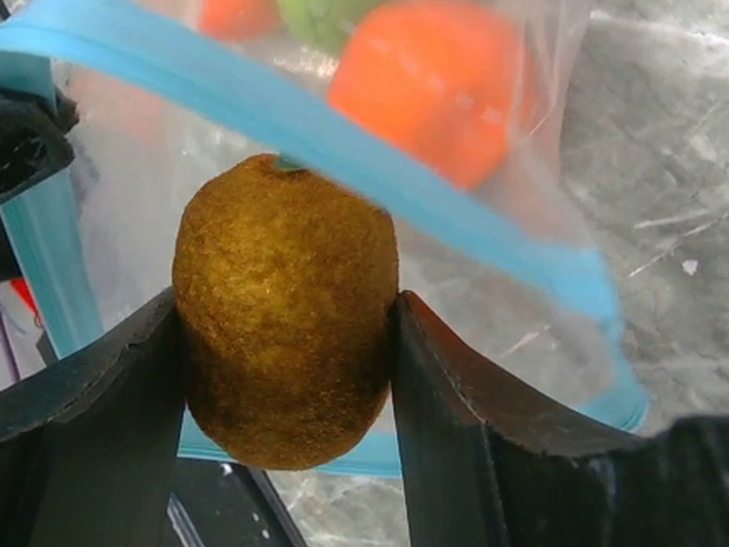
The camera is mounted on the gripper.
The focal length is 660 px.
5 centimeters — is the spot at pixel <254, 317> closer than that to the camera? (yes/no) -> No
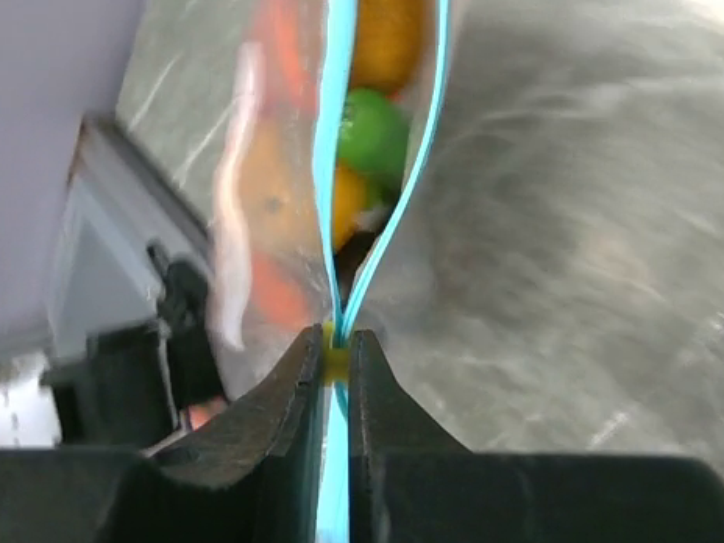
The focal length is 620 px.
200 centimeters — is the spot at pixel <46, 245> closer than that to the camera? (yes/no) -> Yes
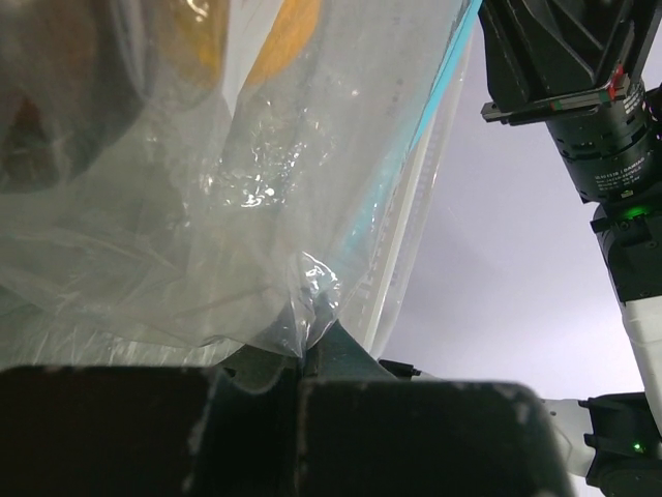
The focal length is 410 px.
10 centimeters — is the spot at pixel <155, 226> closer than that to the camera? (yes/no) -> No
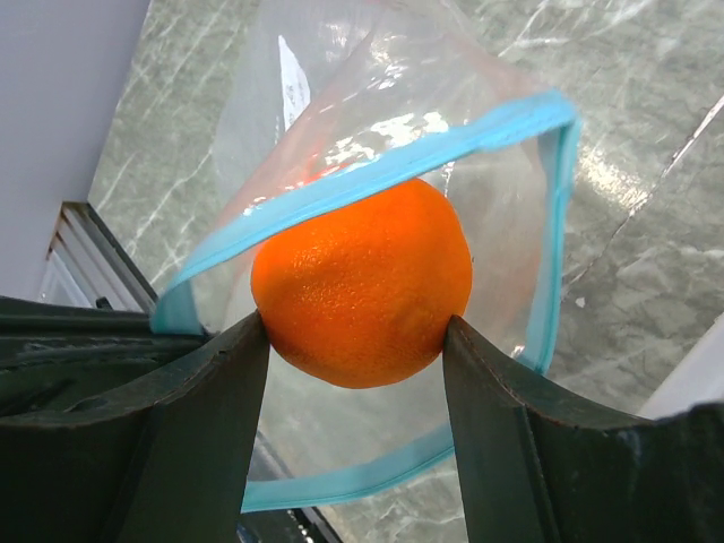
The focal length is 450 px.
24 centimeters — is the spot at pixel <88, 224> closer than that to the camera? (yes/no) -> No
